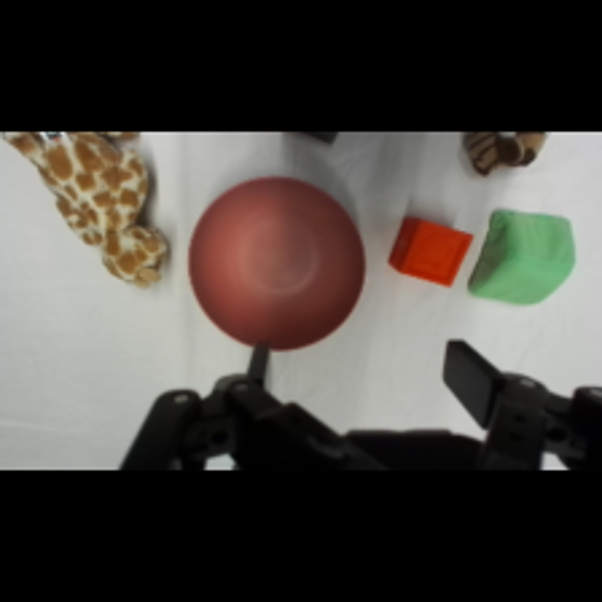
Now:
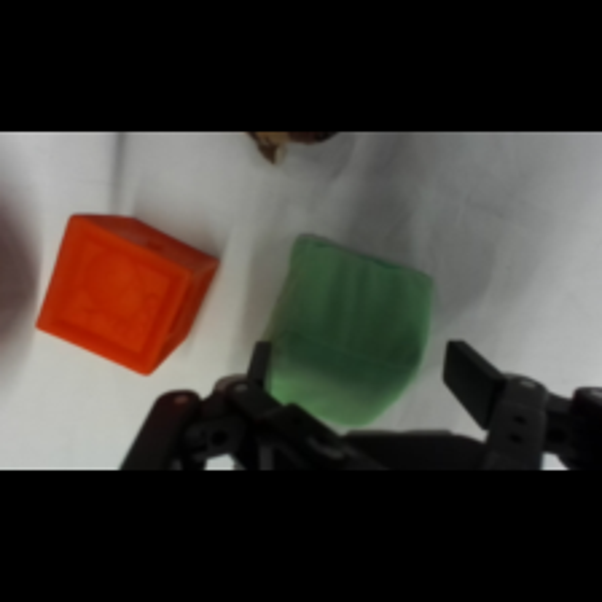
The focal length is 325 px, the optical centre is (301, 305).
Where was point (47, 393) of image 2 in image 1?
[358, 315]
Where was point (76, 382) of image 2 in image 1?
[373, 307]
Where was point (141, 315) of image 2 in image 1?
[447, 259]
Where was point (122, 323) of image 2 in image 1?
[437, 264]
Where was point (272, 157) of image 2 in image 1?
[486, 173]
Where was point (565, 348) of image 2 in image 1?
out of view
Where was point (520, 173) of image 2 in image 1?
out of view
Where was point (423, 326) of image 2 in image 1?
[575, 244]
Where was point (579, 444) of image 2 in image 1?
on the gripper
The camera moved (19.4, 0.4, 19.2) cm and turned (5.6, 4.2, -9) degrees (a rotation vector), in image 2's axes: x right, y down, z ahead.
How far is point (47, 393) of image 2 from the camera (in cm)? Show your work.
Same point in image 1: (358, 315)
Lens distortion: small
With the camera's turn undone = (358, 315) rotated by (-5.6, -4.2, 9) degrees = (329, 354)
Disparity in x = 329 - 47 = 282 px
Pixels from centre = 329 - 301 = 28 px
Depth = (focal length × move right - pixels from centre × move ahead) / disparity = (325 × 19.4 - 28 × 19.2) / 282 = (6305 - 537.6) / 282 = 5767.4 / 282 = 20.5 cm
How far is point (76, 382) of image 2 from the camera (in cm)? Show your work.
Same point in image 1: (373, 307)
Lens distortion: small
With the camera's turn undone = (373, 307) rotated by (-5.6, -4.2, 9) degrees = (345, 348)
Disparity in x = 345 - 76 = 269 px
Pixels from centre = 345 - 301 = 44 px
Depth = (focal length × move right - pixels from centre × move ahead) / disparity = (325 × 19.4 - 44 × 19.2) / 269 = (6305 - 844.8) / 269 = 5460.2 / 269 = 20.3 cm
